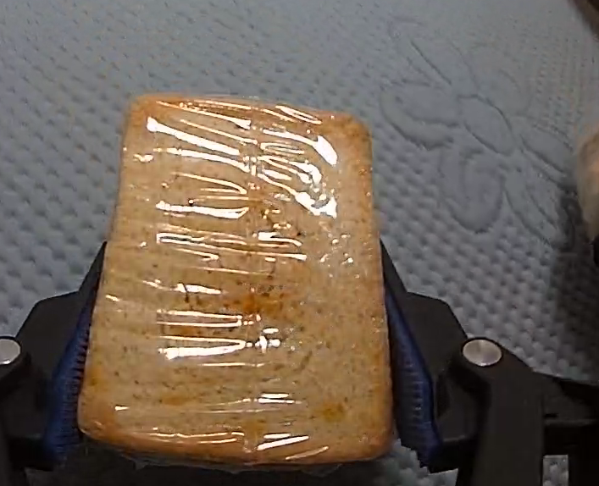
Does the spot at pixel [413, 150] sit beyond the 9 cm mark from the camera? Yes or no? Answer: Yes
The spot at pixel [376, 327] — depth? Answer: Maybe 9.4 cm.
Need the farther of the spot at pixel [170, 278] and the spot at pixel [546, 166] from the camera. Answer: I think the spot at pixel [546, 166].
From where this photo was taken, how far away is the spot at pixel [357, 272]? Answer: Estimated at 9.7 cm.
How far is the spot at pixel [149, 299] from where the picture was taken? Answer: I'd say 8.5 cm.
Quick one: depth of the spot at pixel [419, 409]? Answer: Roughly 7.7 cm from the viewpoint.
